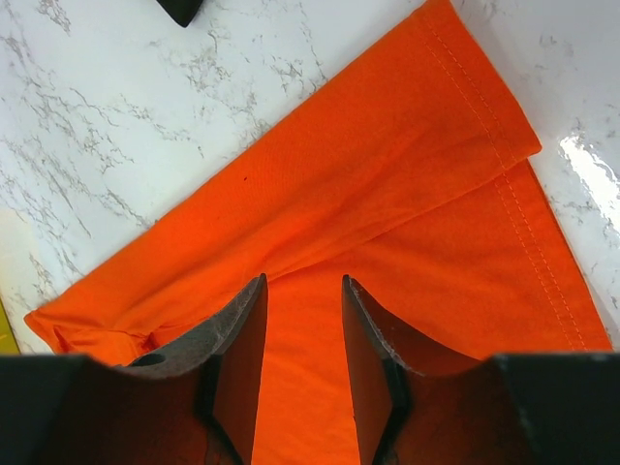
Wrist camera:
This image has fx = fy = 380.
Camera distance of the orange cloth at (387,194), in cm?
22.5 centimetres or so.
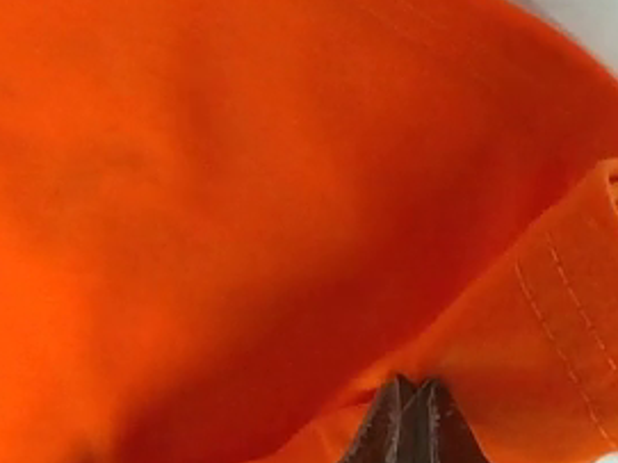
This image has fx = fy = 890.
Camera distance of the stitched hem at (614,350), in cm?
13.0 centimetres or so.
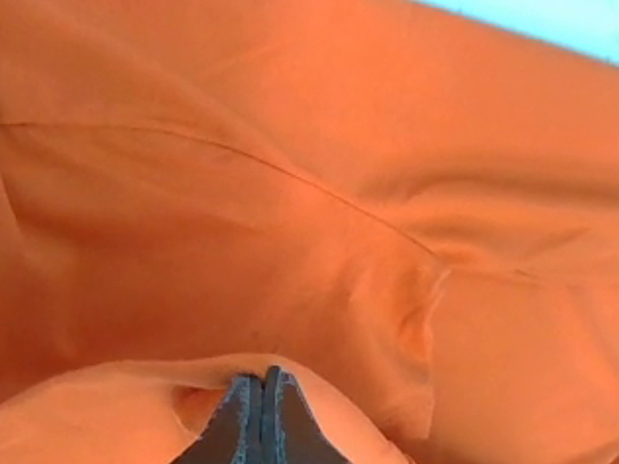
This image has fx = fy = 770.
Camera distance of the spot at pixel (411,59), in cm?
27.3 centimetres or so.
